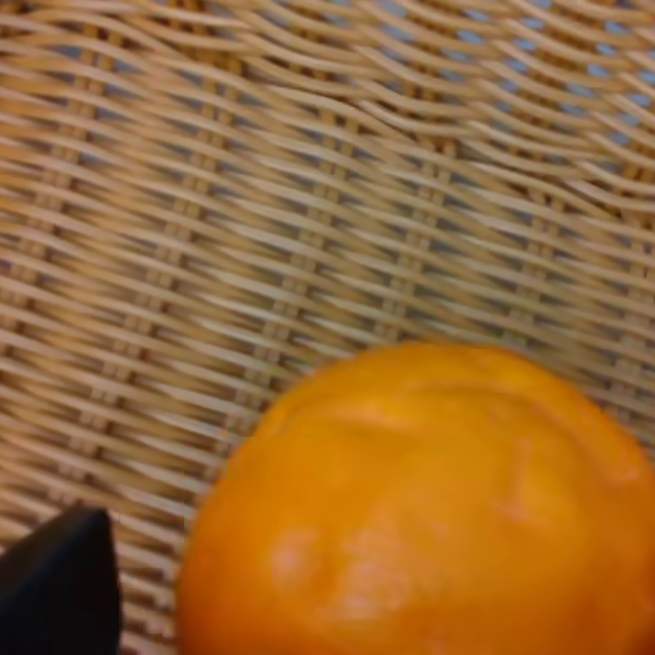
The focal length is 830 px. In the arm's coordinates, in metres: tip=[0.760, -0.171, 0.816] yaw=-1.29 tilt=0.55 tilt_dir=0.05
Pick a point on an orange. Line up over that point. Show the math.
Orange: at (434, 498)
Spot straight below the gripper: (423, 536)
Error right in the picture ≈ -0.002 m
Error up in the picture ≈ 0.007 m
Picture right, in the arm's axes = (cos(yaw), sin(yaw)) = (cos(-1.29), sin(-1.29)) = (0.277, -0.961)
Picture up, in the arm's axes = (-sin(yaw), cos(yaw)) = (0.961, 0.277)
Move = error right × picture right + error up × picture up = -0.002 × (0.277, -0.961) + 0.007 × (0.961, 0.277) = (0.006, 0.004) m
Target = tip + move = (0.760, -0.171) + (0.006, 0.004) = (0.766, -0.167) m
Length of the move = √(0.006² + 0.004²) = 0.007 m
Lined up before the move (within 0.02 m)? 0.007 < 0.02, so yes
